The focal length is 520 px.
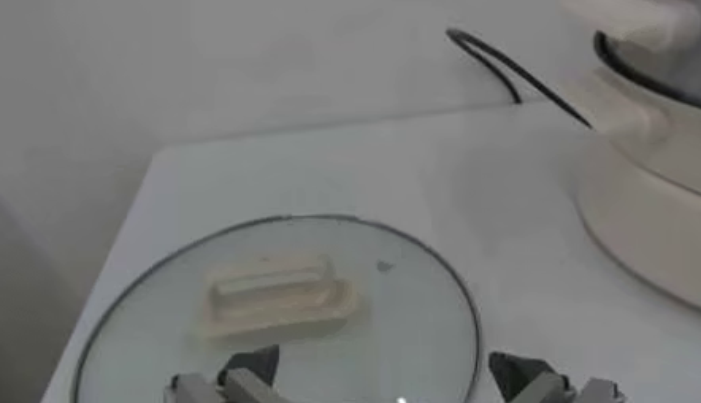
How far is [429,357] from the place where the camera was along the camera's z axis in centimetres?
33.9

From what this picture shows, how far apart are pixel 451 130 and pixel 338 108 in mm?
138

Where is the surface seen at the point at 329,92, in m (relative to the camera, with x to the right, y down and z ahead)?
(-0.025, -0.128, 0.630)

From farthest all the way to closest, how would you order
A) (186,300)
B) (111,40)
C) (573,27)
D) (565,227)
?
(573,27) > (111,40) > (565,227) > (186,300)

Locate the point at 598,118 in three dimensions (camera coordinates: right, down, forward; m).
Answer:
(0.164, -0.055, 0.345)

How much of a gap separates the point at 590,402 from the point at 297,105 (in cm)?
52.4

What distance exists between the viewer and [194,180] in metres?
0.565

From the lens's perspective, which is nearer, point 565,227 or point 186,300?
point 186,300

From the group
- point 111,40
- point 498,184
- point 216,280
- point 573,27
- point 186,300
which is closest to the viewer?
point 216,280

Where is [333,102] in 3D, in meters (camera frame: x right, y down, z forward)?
(-0.020, -0.118, 0.637)

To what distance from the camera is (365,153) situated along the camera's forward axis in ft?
1.924

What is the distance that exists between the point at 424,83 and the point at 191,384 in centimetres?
53.0

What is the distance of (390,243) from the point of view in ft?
1.450

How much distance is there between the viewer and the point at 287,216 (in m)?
0.483

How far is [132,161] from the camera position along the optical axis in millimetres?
638

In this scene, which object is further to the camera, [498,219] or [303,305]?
[498,219]

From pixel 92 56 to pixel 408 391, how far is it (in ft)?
1.592

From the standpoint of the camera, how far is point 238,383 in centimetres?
17.3

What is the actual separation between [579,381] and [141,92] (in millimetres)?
527

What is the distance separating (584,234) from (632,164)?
0.316ft

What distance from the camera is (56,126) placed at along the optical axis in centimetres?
60.2

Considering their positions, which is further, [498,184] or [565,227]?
[498,184]

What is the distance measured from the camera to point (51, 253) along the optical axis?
2.241 ft
